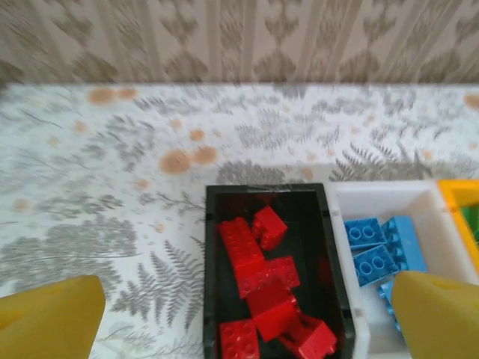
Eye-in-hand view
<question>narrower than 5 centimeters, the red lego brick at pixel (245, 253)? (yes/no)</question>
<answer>Yes.</answer>
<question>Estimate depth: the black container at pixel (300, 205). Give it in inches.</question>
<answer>12.5 inches.</answer>
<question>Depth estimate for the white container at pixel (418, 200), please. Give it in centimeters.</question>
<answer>30.9 centimeters.</answer>
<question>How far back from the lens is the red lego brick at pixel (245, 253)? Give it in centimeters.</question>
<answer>29.4 centimeters.</answer>
